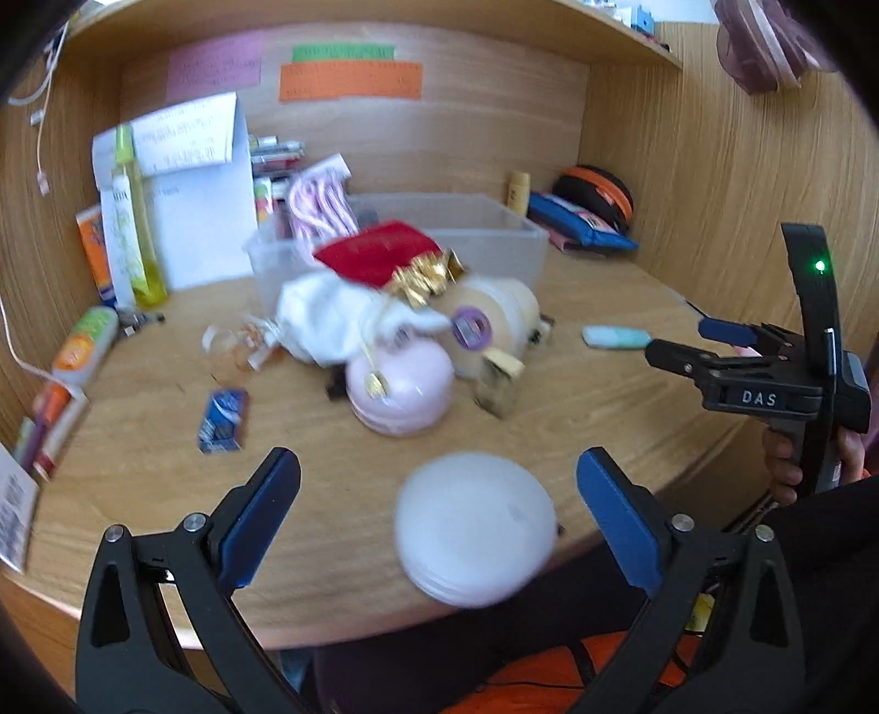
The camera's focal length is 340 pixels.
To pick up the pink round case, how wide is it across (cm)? Around 5.8 cm, I'd say.
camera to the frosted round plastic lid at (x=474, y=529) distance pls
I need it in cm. The depth is 11.3 cm.
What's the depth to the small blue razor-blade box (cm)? 16.3 cm or so.
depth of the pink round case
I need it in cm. It's about 17.6 cm away.
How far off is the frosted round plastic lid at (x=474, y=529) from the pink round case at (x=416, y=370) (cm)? Close to 8.8 cm.
